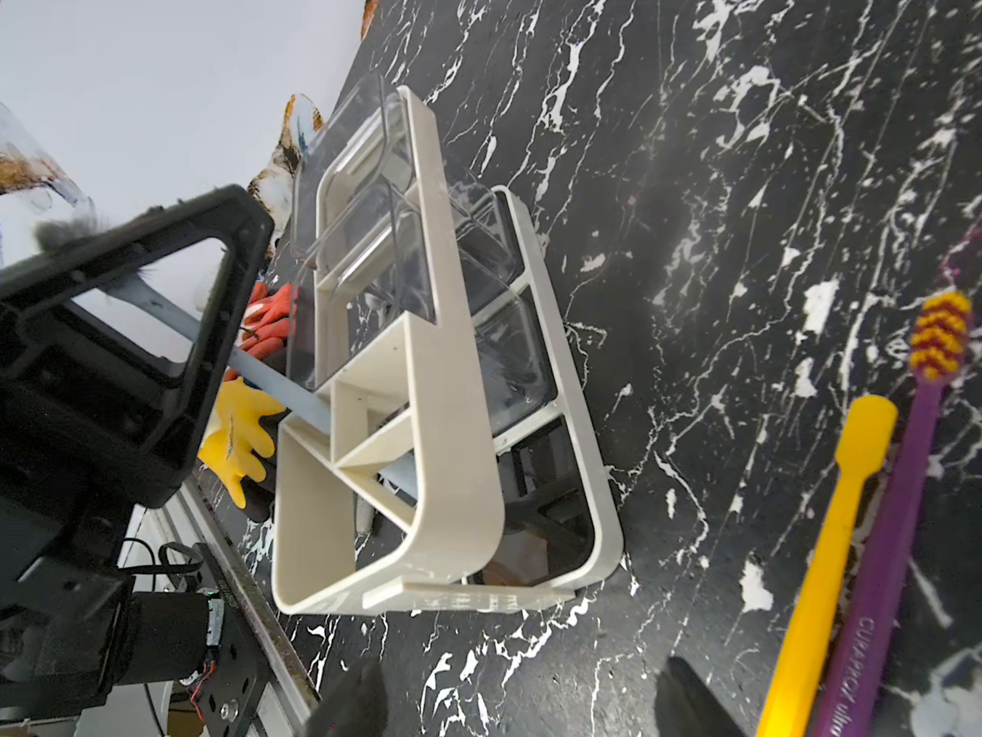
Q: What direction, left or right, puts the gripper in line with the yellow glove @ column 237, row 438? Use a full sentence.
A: In the photo, the yellow glove @ column 237, row 438 is found to the left of the gripper.
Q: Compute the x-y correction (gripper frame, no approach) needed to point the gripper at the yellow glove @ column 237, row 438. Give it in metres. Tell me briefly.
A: Move 0.25 metres left and 0.13 metres down.
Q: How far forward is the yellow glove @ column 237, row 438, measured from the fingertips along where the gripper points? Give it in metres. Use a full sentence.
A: Ignoring sideways offset, the yellow glove @ column 237, row 438 is ahead of the fingertips along the gripper's pointing direction by 0.31 metres.
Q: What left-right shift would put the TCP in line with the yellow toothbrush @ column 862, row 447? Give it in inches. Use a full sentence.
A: The horizontal offset in the image from the tool tip to the yellow toothbrush @ column 862, row 447 is 4 inches right.
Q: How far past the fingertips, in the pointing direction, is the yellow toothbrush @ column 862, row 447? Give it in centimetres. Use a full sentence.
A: Looking down the gripper's axis, the fingertips are behind the yellow toothbrush @ column 862, row 447 by 7 centimetres.
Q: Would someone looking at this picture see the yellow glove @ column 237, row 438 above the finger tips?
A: Yes.
